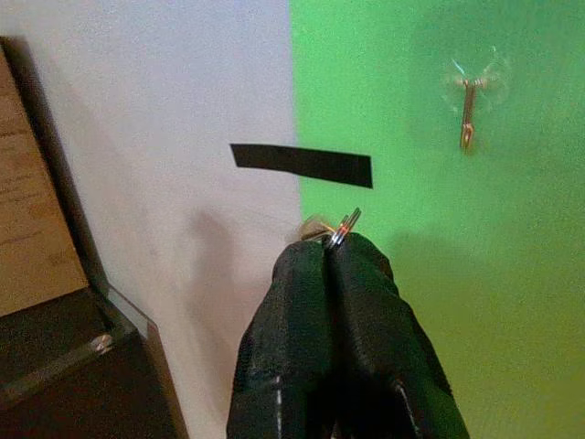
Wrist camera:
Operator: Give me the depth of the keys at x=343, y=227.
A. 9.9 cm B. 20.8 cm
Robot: A.
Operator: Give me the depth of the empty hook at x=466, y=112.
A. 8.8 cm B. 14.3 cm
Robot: B.
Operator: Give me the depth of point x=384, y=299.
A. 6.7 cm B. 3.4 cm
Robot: A.
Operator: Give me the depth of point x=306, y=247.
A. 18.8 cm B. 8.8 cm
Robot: B.
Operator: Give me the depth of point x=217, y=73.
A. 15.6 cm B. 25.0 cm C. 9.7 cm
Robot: B.
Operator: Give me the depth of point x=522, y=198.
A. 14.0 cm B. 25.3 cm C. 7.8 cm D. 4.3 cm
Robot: A.
